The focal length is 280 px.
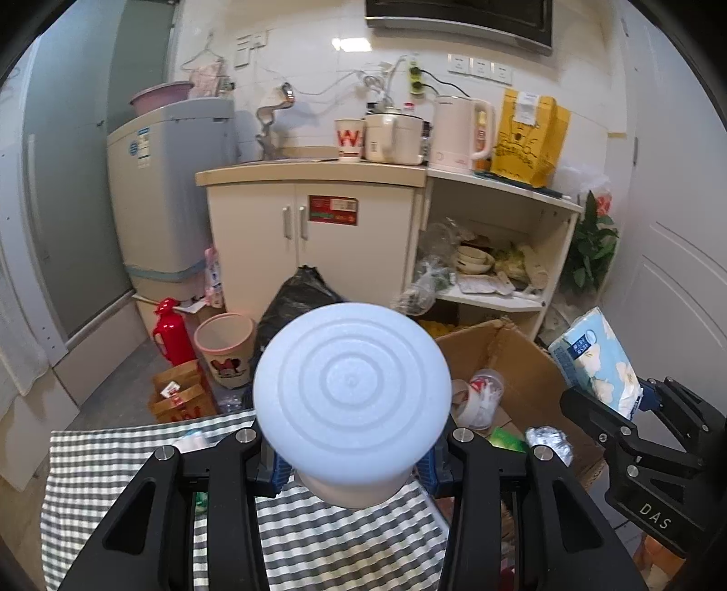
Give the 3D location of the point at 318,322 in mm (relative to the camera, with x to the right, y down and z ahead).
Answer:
(-9, 3, 76)

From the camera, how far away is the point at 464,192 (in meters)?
0.969

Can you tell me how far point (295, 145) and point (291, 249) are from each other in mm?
565

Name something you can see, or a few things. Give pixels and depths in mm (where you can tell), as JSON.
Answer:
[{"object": "open cardboard box", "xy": [523, 359], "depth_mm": 377}, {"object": "blue flowered tissue pack", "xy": [595, 359]}, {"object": "white foam cup", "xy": [352, 408], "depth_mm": 63}]

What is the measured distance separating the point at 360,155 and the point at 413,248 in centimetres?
30.6

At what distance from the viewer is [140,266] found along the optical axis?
935 millimetres

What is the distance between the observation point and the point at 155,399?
65.8cm

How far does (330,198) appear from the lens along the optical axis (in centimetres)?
72.9

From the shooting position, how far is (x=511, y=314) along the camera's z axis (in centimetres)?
107.1

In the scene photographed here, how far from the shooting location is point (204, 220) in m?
0.929

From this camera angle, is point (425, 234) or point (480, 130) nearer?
point (480, 130)

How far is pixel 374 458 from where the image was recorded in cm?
5.8

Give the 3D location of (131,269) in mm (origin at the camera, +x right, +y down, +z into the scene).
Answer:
(-997, -191, 967)

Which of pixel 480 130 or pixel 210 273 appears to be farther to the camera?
pixel 210 273

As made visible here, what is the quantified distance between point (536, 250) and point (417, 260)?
51.0 centimetres

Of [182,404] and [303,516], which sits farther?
[182,404]

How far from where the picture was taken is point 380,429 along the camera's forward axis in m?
0.061

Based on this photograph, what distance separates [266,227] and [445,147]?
0.595m
